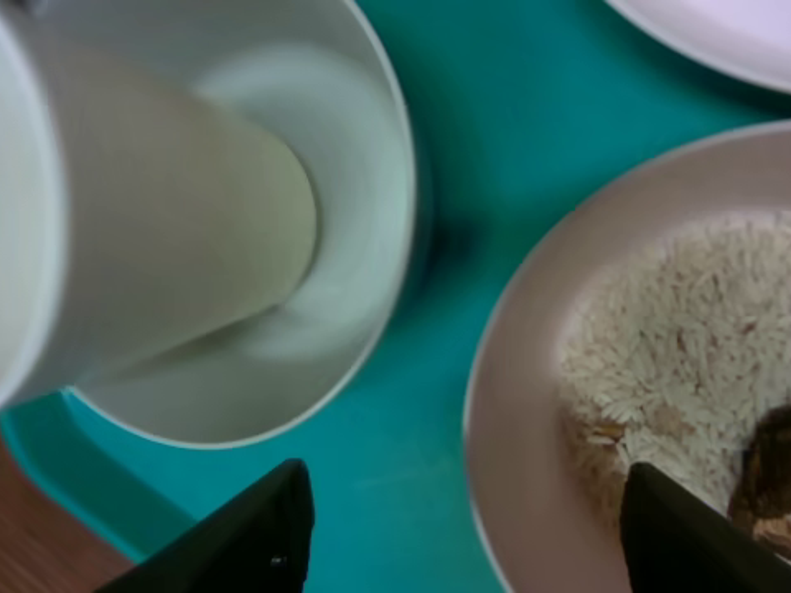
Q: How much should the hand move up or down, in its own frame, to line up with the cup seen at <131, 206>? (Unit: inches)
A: 1.8in up
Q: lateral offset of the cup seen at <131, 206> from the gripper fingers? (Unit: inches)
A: 2.3in left
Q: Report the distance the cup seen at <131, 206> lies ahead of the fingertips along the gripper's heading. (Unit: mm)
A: ~17mm
